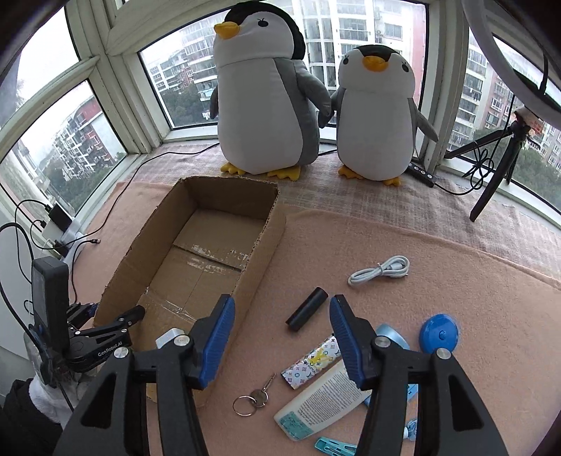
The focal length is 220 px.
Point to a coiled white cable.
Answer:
(380, 270)

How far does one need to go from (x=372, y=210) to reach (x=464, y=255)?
155 mm

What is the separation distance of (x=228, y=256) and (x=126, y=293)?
14.9 centimetres

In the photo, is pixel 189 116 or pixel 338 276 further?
pixel 189 116

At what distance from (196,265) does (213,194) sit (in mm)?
106

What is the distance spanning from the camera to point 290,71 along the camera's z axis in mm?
247

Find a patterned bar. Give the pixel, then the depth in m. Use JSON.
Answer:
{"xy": [310, 365], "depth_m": 0.185}

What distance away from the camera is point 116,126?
459 millimetres

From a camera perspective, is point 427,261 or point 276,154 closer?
point 427,261

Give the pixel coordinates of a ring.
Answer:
(252, 402)

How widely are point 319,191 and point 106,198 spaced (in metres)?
0.555

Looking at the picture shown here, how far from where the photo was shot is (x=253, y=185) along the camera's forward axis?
265 millimetres

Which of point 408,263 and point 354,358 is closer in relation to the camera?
point 354,358

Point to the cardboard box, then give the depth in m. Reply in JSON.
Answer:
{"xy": [270, 241], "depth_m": 0.243}

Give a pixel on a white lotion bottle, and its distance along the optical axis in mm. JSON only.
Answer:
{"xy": [323, 400], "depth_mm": 149}

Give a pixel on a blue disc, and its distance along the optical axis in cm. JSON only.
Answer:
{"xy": [440, 333], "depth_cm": 17.3}

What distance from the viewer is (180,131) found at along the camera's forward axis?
0.540 m

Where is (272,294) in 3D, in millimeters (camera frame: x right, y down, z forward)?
(-11, 61, 238)

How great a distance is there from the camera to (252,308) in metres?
0.231

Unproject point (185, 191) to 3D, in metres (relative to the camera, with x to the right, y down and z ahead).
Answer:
(-0.149, -0.074, 0.303)

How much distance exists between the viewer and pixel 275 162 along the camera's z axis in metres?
0.341

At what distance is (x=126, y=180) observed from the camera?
46.6 centimetres

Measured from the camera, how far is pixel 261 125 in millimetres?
299
